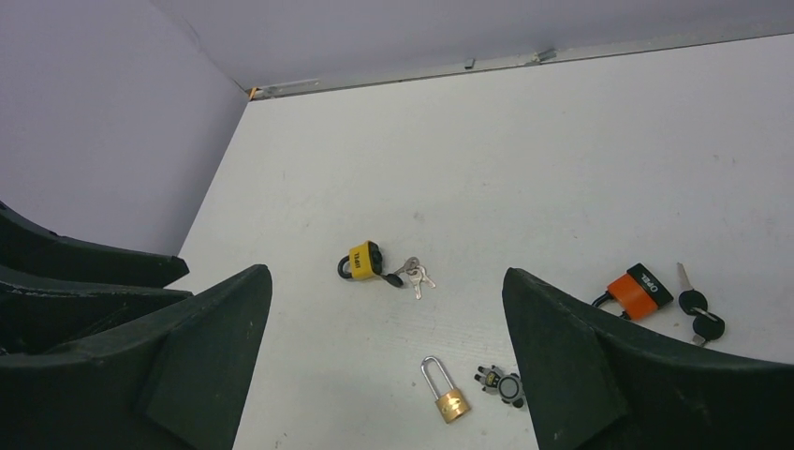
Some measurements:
In camera coordinates, the key at [707, 325] has a depth of 14.8 in.
Distance from the claw tips to the padlock at [450, 402] is estimated at 13.6 in.
To bring the tool in line with the key at [707, 325], nudge it right.
